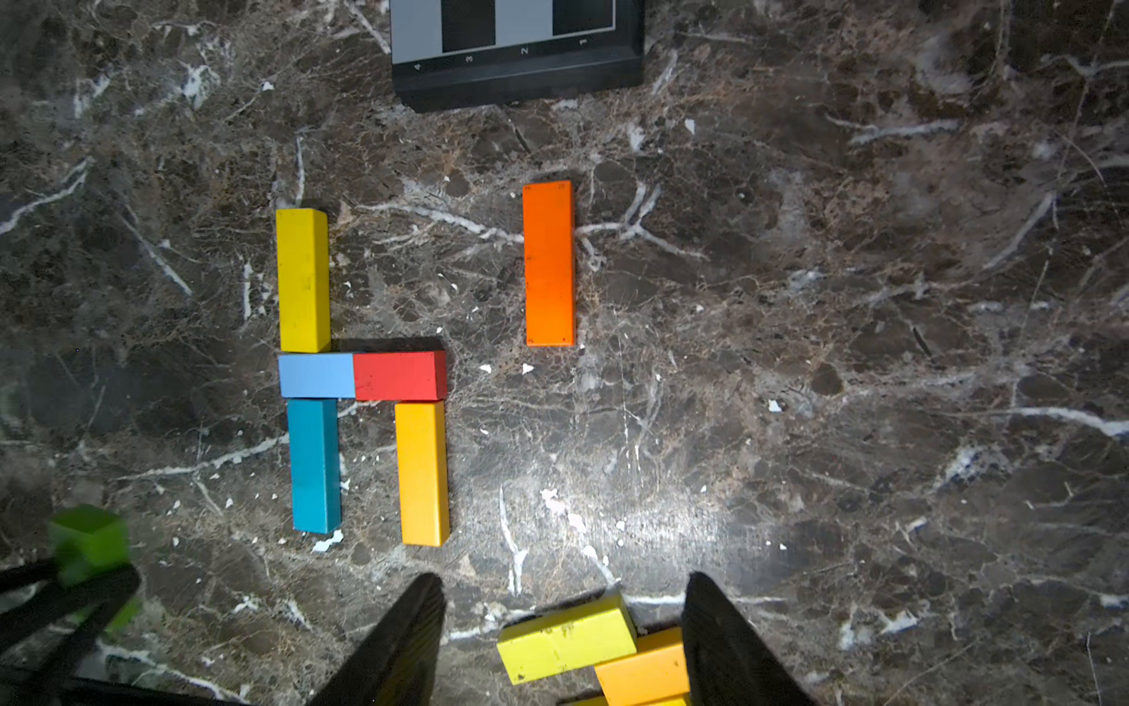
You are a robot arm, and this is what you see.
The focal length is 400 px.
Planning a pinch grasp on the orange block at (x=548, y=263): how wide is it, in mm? 30 mm
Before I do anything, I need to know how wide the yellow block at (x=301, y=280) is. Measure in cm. 3.4 cm
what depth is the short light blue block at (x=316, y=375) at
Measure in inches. 10.7 in
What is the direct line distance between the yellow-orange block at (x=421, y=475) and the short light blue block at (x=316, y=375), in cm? 9.9 cm
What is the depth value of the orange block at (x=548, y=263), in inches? 9.2 in
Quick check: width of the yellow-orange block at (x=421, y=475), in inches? 1.3 in
